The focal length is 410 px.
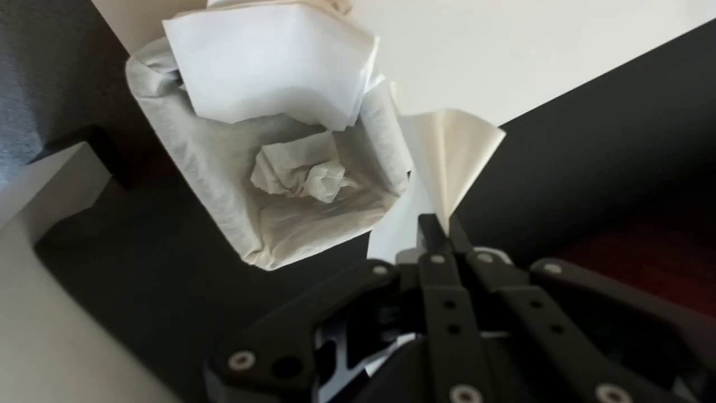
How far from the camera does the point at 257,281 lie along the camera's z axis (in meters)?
0.773

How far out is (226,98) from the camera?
29.7 cm

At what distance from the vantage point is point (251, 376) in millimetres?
82

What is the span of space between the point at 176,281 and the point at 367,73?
61.3 cm

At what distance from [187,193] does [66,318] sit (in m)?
0.280

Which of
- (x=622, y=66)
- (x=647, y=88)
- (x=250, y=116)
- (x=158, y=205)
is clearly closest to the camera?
(x=250, y=116)

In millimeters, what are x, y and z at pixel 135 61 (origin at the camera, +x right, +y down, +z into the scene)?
(-133, -83, 241)

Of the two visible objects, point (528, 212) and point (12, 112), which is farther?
point (12, 112)

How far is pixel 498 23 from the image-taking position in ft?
1.242

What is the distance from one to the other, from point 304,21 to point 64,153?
35.68 inches

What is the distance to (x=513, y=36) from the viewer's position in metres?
0.389

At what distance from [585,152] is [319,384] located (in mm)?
610

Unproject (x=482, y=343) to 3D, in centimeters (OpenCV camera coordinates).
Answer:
(2.6, 3.0, 8.9)

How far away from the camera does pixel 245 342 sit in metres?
0.092

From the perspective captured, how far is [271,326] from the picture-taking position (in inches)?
3.81

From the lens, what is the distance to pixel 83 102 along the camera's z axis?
3.260ft

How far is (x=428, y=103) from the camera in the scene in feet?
1.306

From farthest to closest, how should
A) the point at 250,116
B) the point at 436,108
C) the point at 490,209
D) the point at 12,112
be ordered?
1. the point at 12,112
2. the point at 490,209
3. the point at 436,108
4. the point at 250,116

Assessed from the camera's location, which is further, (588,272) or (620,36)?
(620,36)

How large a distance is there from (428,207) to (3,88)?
117.5cm

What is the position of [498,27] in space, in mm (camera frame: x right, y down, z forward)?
(127, -162, 380)

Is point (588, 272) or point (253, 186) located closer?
point (588, 272)

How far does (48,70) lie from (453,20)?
99.6cm
